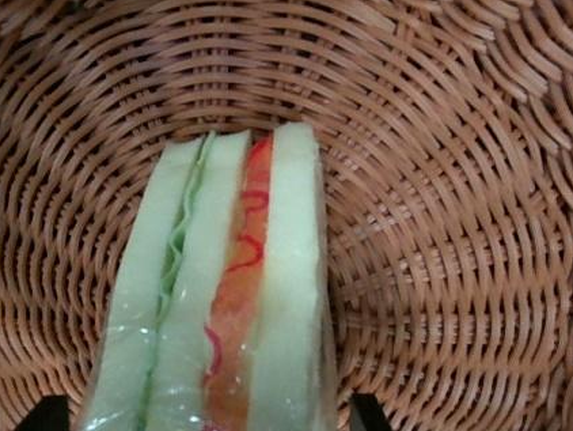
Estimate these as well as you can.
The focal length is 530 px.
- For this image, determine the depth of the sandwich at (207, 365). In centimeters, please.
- 13.8 centimeters
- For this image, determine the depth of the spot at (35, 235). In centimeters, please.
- 20.7 centimeters
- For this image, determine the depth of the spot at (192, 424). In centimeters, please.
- 13.2 centimeters
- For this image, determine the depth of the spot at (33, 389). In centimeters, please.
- 21.1 centimeters
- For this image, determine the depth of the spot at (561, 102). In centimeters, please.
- 16.3 centimeters
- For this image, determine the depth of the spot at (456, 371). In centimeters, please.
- 19.5 centimeters
